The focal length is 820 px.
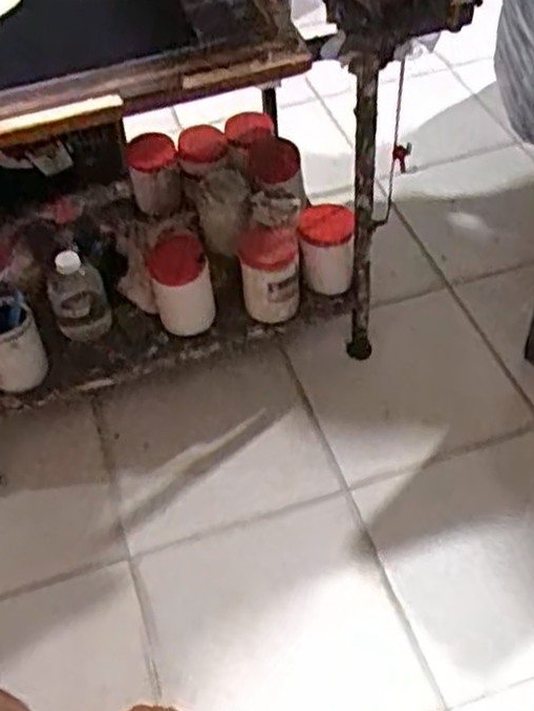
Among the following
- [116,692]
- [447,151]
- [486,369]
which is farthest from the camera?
[447,151]

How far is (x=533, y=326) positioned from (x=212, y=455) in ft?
2.275

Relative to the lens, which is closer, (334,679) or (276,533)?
(334,679)

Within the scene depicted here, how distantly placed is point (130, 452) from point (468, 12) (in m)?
0.956

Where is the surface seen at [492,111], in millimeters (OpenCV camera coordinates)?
(626, -677, 2261)

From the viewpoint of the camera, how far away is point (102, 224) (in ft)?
5.582

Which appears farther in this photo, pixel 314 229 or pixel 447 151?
pixel 447 151

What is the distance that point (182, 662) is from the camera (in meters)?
1.295

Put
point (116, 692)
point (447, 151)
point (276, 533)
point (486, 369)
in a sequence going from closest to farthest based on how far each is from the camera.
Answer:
point (116, 692), point (276, 533), point (486, 369), point (447, 151)

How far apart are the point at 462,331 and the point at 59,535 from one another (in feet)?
3.049

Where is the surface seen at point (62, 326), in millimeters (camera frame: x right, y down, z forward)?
(-381, -54, 1533)

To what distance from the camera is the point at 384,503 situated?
145.3 cm

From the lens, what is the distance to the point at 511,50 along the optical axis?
2099 mm

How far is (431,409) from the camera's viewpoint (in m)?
1.741

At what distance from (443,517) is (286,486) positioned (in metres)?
0.283

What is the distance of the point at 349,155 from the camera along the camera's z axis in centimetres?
210.9

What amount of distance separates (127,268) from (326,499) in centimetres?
59.6

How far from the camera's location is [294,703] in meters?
1.252

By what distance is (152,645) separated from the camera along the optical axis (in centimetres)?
131.4

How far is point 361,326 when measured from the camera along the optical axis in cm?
163.4

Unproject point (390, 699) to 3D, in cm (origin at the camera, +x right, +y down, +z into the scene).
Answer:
(18.8, 52.2, 125.0)

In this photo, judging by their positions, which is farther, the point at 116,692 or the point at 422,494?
the point at 422,494

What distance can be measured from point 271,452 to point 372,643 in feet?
1.313
